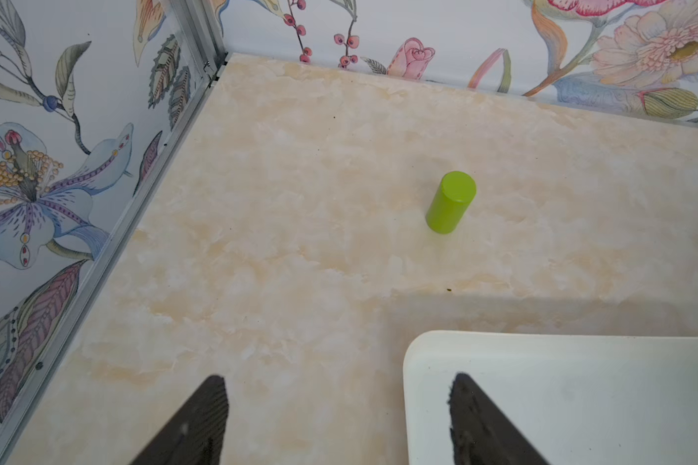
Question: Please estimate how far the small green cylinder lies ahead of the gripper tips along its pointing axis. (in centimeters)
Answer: 18.4 centimeters from the fingertips.

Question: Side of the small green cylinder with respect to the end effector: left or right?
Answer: Going by the photo, right.

